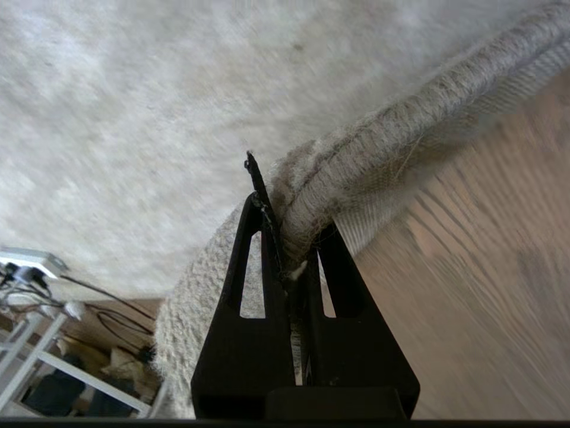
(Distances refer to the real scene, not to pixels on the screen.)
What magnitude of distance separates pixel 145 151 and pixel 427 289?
0.341 meters

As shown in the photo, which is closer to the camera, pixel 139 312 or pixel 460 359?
pixel 460 359

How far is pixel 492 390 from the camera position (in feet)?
1.887

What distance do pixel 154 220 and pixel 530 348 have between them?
0.479 metres

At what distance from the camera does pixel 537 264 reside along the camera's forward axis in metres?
0.357

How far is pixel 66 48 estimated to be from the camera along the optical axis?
1.037 feet

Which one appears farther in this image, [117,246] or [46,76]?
[117,246]

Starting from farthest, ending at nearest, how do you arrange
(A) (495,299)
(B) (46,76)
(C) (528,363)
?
(C) (528,363), (A) (495,299), (B) (46,76)

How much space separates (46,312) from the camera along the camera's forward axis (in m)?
1.165

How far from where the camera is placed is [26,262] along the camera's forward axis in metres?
0.790

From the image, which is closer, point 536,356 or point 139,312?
point 536,356

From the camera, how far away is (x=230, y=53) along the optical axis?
26.9cm

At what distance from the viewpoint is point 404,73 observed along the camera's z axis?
249 millimetres

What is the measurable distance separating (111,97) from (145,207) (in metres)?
0.179

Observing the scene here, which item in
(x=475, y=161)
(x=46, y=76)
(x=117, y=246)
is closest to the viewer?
(x=475, y=161)

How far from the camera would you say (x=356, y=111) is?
279 mm

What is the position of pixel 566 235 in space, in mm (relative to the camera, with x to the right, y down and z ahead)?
(221, 17, 323)

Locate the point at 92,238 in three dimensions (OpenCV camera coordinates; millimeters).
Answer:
(-328, 41, 633)

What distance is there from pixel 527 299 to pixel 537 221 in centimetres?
11.5

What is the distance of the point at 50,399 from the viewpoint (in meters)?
1.355

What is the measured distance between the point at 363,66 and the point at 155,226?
14.72 inches

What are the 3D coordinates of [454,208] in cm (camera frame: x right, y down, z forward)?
(14.0, -0.4, 33.6)

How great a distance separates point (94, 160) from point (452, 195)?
0.386 metres
